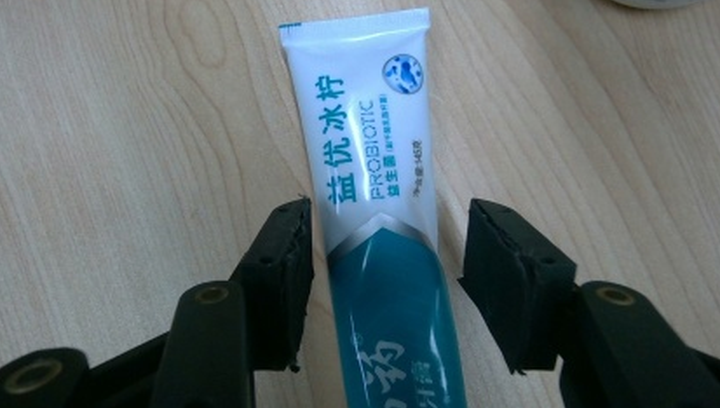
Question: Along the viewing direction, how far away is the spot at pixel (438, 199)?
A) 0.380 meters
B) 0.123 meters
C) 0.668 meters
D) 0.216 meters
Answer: B) 0.123 meters

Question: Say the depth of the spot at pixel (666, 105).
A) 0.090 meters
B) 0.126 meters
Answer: B) 0.126 meters

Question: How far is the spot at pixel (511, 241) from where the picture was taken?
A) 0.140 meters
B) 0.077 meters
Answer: B) 0.077 meters

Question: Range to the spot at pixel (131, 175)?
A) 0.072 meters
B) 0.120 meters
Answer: B) 0.120 meters

